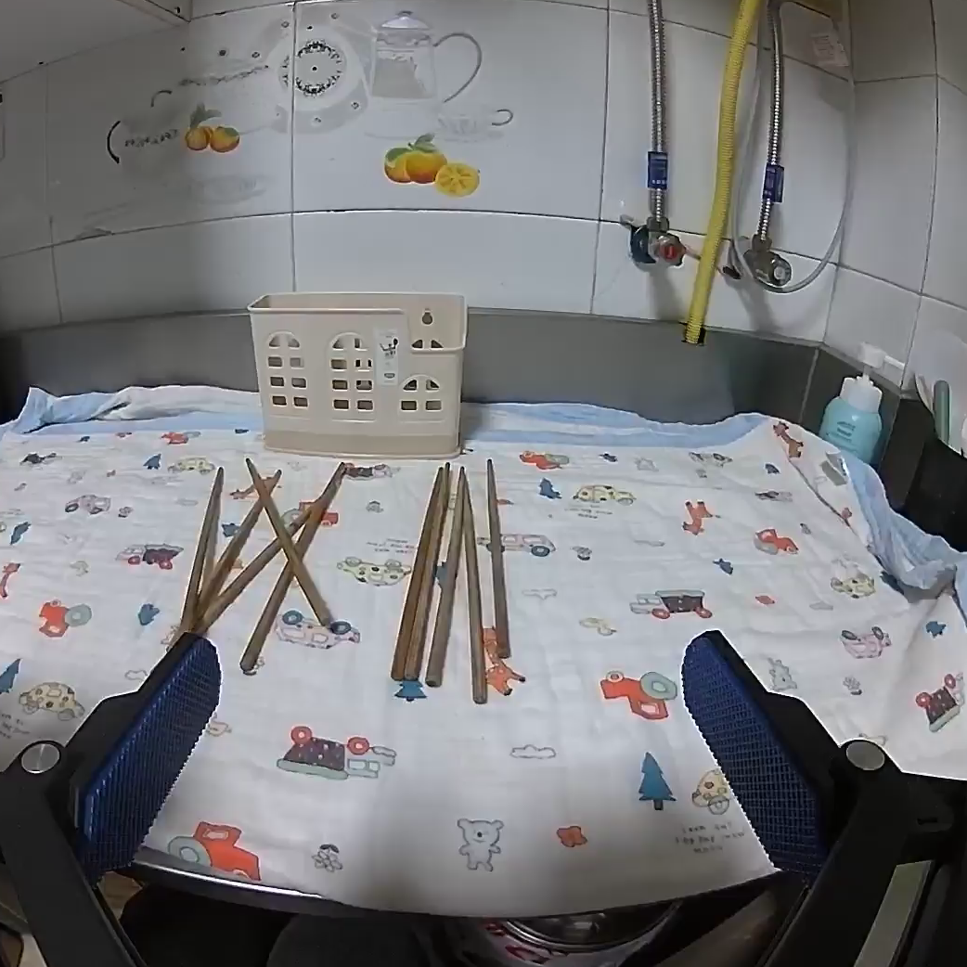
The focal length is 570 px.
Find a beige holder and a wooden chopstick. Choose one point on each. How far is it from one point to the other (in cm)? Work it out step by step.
Beige holder: pixel (356, 376), depth ≈ 49.7 cm
Wooden chopstick: pixel (320, 505), depth ≈ 45.1 cm
Offset in the image plane ≈ 11.4 cm
Depth offset = 49.7 − 45.1 = 4.6 cm
Total distance = √(offset in the image plane² + depth offset²) = √(11.4² + 4.6²) = 12.3 cm
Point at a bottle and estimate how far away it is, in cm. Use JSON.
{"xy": [852, 418], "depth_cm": 47.3}
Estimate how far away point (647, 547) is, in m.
0.422
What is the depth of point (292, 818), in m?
0.224
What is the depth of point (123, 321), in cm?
58.5
